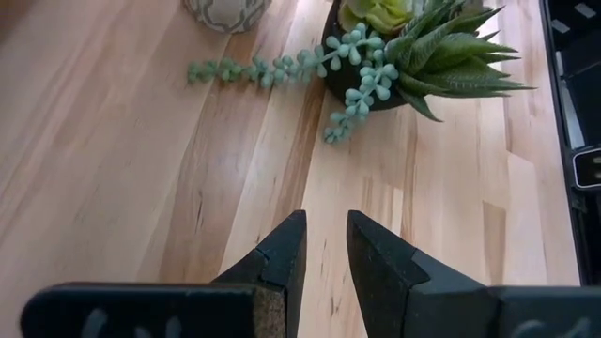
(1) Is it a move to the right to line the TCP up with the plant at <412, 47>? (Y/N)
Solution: Y
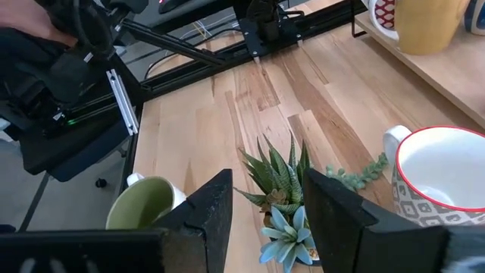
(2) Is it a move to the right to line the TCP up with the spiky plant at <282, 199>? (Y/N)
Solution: Y
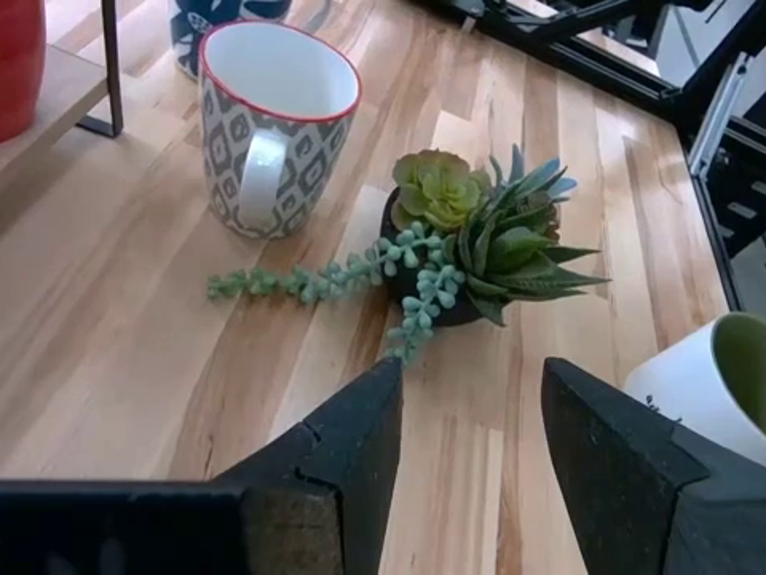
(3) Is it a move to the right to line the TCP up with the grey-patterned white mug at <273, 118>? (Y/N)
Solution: N
